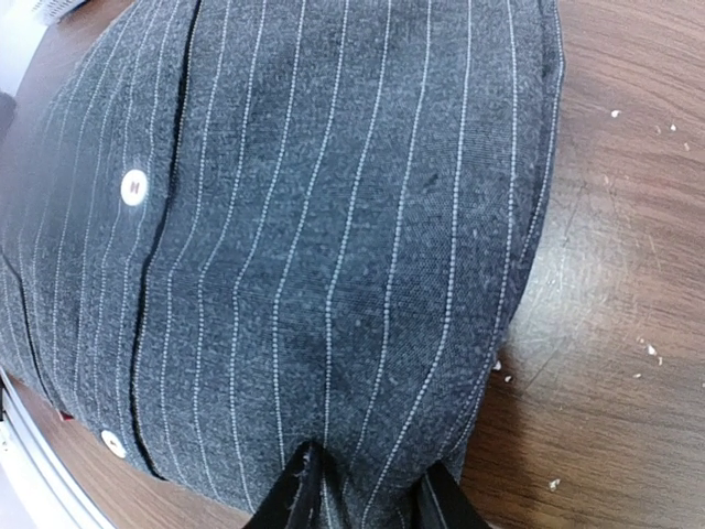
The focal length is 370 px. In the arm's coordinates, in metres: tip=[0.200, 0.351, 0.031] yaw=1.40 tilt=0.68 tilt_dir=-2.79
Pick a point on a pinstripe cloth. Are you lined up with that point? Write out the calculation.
Pinstripe cloth: at (314, 274)
Where the gripper would land if it went straight down: (364, 462)
Offset right in the image: about -0.009 m
Offset up in the image: about 0.051 m
Image right, in the arm's axes = (cos(yaw), sin(yaw)) = (cos(1.40), sin(1.40)) = (0.170, 0.985)
Image up, in the arm's axes = (-sin(yaw), cos(yaw)) = (-0.985, 0.170)
Move = offset right * image right + offset up * image up = -0.009 * (0.170, 0.985) + 0.051 * (-0.985, 0.170) = (-0.052, 0.000) m
Target = tip + move = (0.200, 0.351) + (-0.052, 0.000) = (0.148, 0.351) m
Length of the move = sqrt((-0.052)^2 + 0.000^2) = 0.052 m
Lined up (within 0.02 m)? 0.052 >= 0.02, so no
